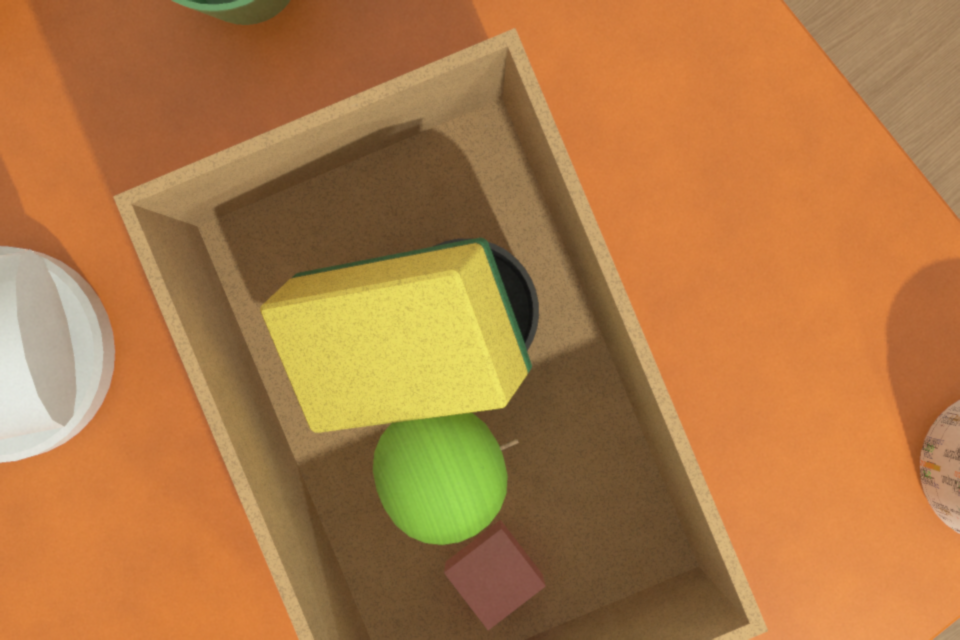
Prompt: distance camera the surface at (429,291)
Report lengths in centimetres. Answer in JSON.
Response: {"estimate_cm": 72.8}

Prompt: Depth-wise, how much farther is the surface at (342,193) than the surface at (427,400)? Report lengths in centimetres. Answer in JSON.
Response: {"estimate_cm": 12.3}

Prompt: What's the distance from my viewpoint to the cube located at (494,575)? Report lengths in centimetres. Answer in JSON.
Response: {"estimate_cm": 84.1}

Prompt: Give the 3D distance separating the sponge located at (398,337) and the cube located at (494,575). Report lengths in centimetres. Answer in JSON.
Response: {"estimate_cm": 16.7}

